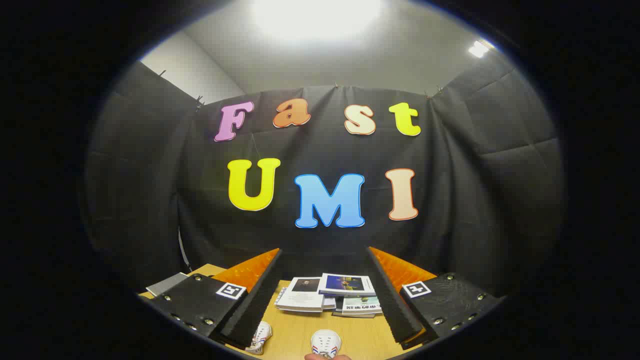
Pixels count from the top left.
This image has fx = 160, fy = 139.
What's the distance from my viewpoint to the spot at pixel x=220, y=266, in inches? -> 30.6 in
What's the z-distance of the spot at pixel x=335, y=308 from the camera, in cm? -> 44.4 cm
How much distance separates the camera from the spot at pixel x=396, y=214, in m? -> 0.816 m
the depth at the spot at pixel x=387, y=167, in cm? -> 86.3 cm
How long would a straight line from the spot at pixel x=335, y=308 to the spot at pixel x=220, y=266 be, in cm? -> 79.8 cm
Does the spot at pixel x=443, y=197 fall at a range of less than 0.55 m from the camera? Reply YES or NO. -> NO
